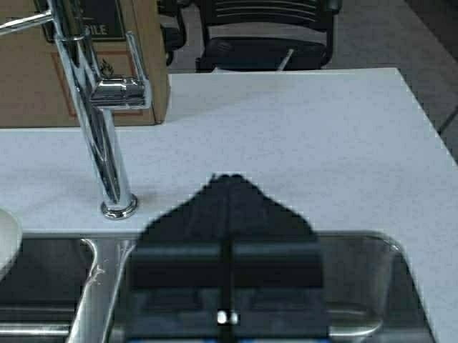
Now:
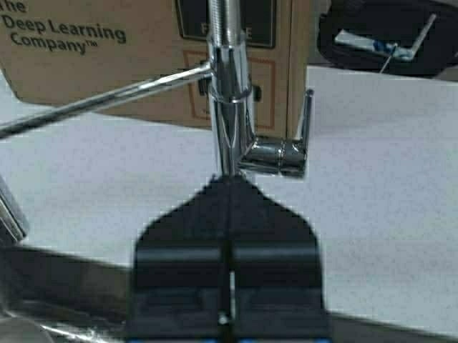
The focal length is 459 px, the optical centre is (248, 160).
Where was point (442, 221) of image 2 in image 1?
[285, 157]
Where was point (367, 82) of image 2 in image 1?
[223, 78]
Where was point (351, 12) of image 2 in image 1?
[222, 52]
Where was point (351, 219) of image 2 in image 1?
[212, 167]
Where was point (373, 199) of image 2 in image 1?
[229, 152]
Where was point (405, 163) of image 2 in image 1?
[255, 125]
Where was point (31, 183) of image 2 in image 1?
out of view
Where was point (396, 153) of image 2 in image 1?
[247, 120]
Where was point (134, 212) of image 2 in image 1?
[18, 192]
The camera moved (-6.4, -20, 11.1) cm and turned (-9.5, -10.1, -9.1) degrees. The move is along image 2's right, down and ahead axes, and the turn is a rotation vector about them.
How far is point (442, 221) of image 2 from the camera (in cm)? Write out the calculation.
Match in image 1: (285, 157)
Lens distortion: small
Corrected for the turn = (285, 157) rotated by (9.5, 10.1, 9.1) degrees = (376, 92)
Shift in y = 92 - 221 = -129 px
Pixels from centre = 92 - 160 = -68 px
Depth = (focal length * move down - pixels from centre * move ahead) / shift = (459 * (-20) - (-68) * 11.1) / (-129) = (-9180 - (-754.8)) / (-129) = -8425.2 / (-129) = 65.3 cm
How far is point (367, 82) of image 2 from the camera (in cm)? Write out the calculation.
Match in image 1: (223, 78)
Lens distortion: small
Corrected for the turn = (223, 78) rotated by (9.5, 10.1, 9.1) degrees = (325, -1)
Shift in y = -1 - 82 = -83 px
Pixels from centre = -1 - 160 = -161 px
Depth = (focal length * move down - pixels from centre * move ahead) / shift = (459 * (-20) - (-161) * 11.1) / (-83) = (-9180 - (-1787.1)) / (-83) = -7392.9 / (-83) = 89.1 cm
